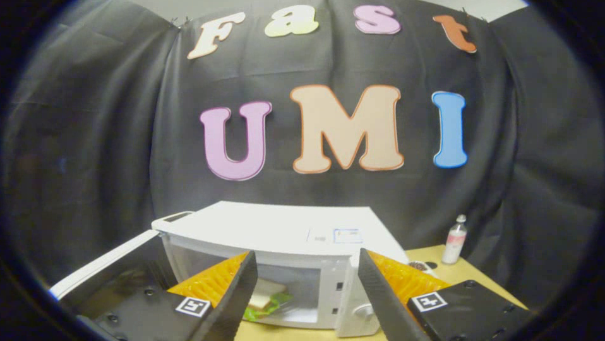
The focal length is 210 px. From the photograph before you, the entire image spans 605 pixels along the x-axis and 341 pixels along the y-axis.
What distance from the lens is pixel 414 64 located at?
0.542 metres

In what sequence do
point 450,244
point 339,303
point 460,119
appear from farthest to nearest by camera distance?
point 460,119 > point 450,244 > point 339,303

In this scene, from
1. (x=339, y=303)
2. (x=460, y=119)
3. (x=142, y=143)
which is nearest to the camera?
(x=339, y=303)

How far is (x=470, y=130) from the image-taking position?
0.541 meters

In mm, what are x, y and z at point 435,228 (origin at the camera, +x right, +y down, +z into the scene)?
(497, 247, 604)

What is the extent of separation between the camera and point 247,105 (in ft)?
2.109

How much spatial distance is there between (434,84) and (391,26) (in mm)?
320

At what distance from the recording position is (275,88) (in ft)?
2.055

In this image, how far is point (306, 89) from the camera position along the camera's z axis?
1.987ft

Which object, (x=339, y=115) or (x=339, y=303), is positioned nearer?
(x=339, y=303)

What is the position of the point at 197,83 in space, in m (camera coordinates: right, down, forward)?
(-0.424, -0.398, 0.660)

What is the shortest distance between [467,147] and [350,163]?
0.470 metres

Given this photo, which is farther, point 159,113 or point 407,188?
point 159,113

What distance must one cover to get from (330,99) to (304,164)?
0.830 ft

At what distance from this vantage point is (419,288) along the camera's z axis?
78mm

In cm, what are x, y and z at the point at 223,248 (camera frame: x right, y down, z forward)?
(-12.0, 13.5, 26.8)

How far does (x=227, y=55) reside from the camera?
2.102ft

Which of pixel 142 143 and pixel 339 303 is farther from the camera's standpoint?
pixel 142 143

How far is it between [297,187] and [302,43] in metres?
0.595

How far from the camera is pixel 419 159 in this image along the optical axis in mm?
584

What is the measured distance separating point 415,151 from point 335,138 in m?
0.272

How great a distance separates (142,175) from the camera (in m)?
0.645

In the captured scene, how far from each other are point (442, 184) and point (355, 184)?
32.9cm
